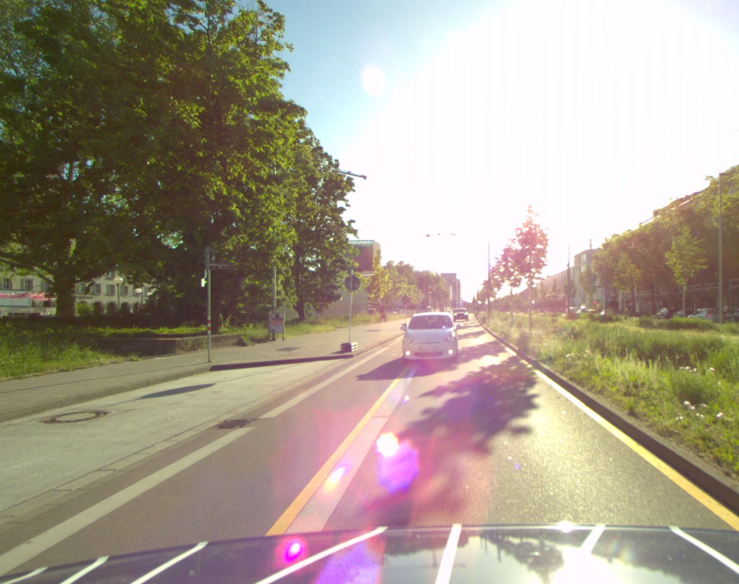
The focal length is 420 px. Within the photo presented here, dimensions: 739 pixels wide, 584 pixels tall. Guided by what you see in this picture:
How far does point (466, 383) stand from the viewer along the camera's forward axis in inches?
355

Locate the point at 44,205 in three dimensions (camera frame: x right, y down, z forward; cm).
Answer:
(-1446, -389, 2349)

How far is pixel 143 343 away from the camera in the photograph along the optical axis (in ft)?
49.2

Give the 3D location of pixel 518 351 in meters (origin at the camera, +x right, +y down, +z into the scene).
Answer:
(4.98, 1.97, 13.20)

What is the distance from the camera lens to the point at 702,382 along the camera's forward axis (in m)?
6.74

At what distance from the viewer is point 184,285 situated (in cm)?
1711

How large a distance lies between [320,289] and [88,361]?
2799 centimetres

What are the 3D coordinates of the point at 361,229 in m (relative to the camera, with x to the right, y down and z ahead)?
(-0.26, -5.25, 37.08)

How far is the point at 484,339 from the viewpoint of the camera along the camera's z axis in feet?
67.3

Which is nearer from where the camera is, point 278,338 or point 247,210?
point 247,210

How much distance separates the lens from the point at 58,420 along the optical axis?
26.1ft

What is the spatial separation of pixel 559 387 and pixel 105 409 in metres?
8.36

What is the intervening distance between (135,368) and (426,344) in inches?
308

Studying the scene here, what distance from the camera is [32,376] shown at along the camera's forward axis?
36.0 ft

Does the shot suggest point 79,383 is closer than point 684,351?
No

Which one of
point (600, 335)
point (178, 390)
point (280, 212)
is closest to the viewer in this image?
point (178, 390)

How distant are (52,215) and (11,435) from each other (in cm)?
2305

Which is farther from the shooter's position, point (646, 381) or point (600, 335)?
point (600, 335)

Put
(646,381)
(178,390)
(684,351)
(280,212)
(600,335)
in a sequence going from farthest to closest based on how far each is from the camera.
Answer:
(280,212) → (600,335) → (178,390) → (684,351) → (646,381)

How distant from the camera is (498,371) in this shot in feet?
33.9

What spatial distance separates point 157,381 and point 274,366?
3306 millimetres

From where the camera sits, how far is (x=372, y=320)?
44.6 m

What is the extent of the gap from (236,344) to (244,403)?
9.13 m
